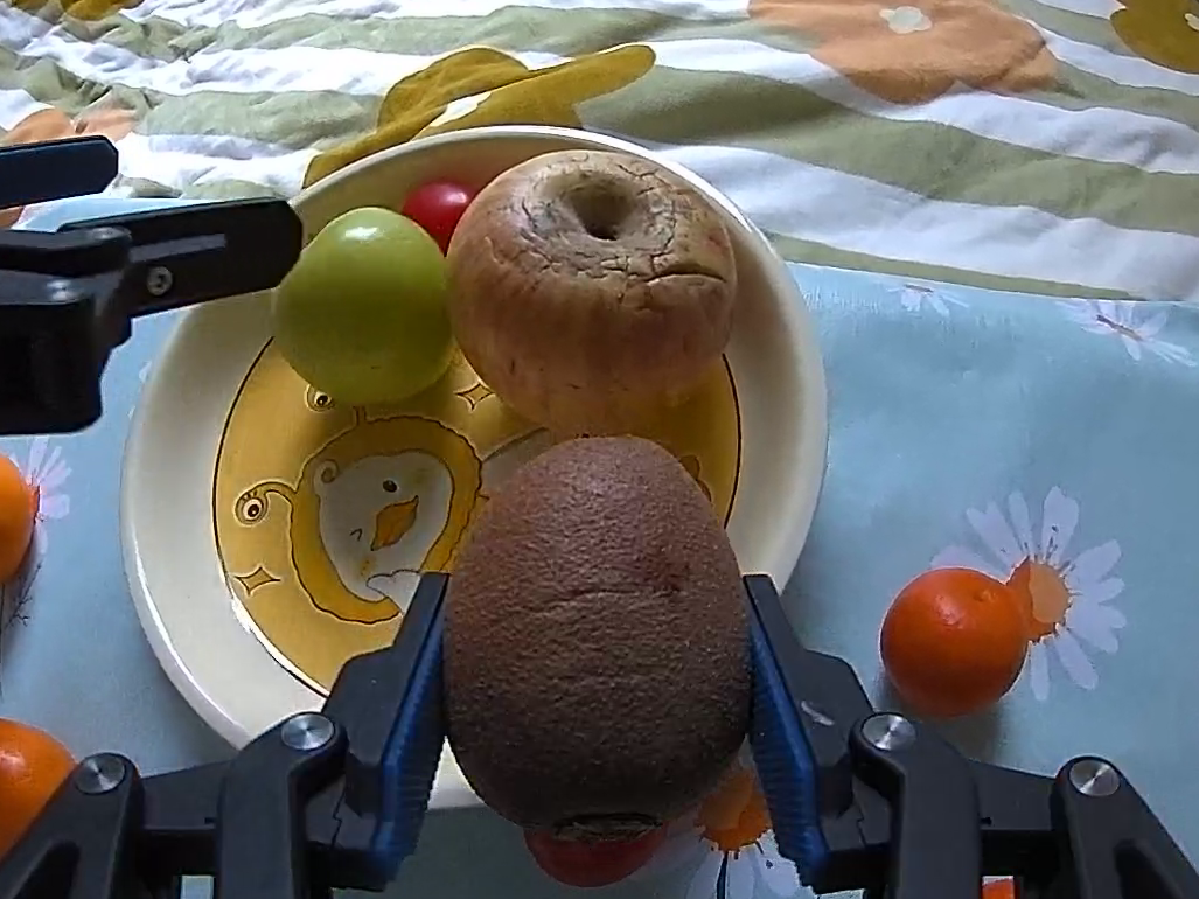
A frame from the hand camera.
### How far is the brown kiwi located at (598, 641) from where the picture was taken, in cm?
9.1cm

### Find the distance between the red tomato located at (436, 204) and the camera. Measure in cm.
21.7cm

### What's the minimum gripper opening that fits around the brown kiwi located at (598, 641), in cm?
4.3cm

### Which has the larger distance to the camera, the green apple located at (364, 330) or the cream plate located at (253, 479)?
the cream plate

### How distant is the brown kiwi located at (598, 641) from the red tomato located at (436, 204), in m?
0.166m

